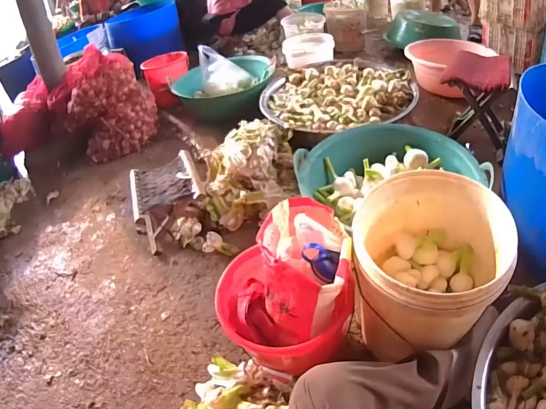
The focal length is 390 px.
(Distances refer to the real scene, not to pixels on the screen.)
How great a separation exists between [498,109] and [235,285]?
5.213ft

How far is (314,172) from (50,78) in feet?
4.872

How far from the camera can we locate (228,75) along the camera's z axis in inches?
71.98

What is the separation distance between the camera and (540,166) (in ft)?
2.467

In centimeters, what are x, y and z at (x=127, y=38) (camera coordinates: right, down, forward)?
(-107.8, -117.9, 245.7)

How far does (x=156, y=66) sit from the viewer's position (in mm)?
2099

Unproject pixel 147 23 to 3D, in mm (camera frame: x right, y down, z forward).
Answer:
(-933, -1285, 2455)

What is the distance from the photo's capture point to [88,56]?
60.59 inches

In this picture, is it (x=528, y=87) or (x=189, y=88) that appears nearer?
(x=528, y=87)

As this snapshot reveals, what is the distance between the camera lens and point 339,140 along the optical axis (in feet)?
4.129

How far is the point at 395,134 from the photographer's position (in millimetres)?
1239

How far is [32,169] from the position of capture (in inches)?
74.83

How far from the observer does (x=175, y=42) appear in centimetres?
269.4

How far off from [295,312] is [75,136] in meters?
1.636

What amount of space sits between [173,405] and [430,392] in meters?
0.604

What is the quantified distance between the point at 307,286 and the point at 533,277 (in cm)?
71.6

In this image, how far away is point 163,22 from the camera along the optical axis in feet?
8.269

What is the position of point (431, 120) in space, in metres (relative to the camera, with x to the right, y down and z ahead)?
(0.770, -0.411, 1.735)

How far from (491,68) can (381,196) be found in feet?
2.796
